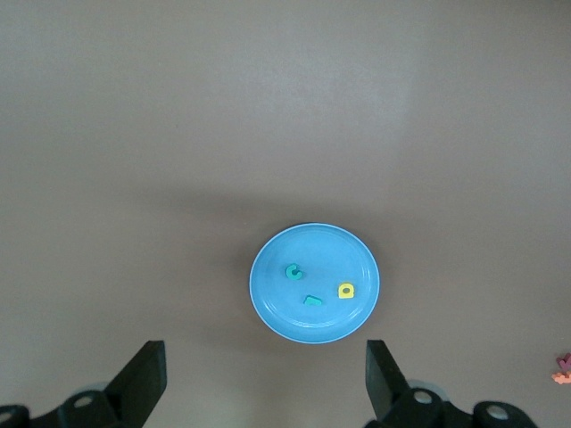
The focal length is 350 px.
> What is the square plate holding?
The plate is actually round, and it holds a few small green and yellow pieces.
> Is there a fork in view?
No, there isn't.
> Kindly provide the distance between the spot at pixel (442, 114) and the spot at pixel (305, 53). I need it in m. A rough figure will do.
About 0.21 meters
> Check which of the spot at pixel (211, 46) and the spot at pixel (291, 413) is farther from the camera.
The spot at pixel (291, 413)
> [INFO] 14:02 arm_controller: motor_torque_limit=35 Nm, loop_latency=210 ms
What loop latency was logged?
The logged loop latency was 210 ms.
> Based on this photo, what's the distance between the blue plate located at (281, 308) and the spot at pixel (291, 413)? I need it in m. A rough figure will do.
About 0.21 meters
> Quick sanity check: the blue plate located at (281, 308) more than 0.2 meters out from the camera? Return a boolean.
True
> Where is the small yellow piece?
On the blue plate
